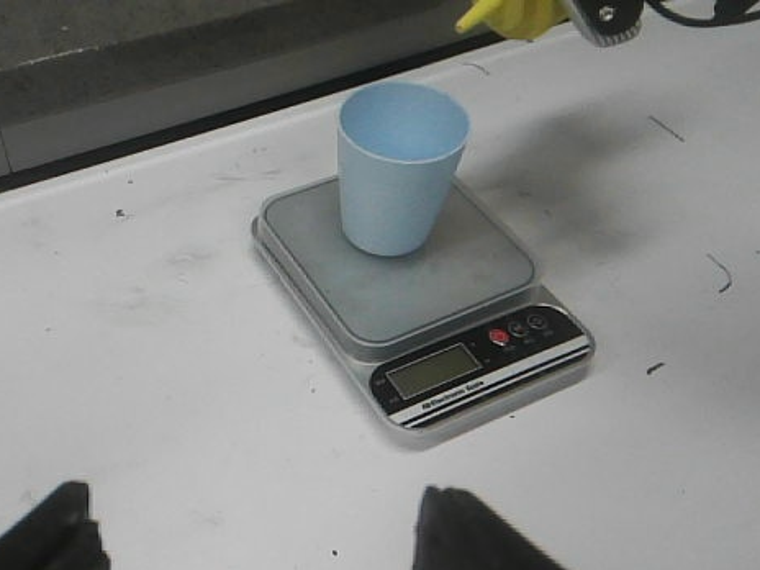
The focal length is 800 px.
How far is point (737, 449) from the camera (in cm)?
46.0
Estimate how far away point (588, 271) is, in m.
0.550
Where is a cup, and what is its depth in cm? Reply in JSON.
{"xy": [403, 130], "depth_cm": 48.9}
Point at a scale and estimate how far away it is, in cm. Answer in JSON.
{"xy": [447, 331], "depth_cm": 47.9}
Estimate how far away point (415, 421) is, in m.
0.446
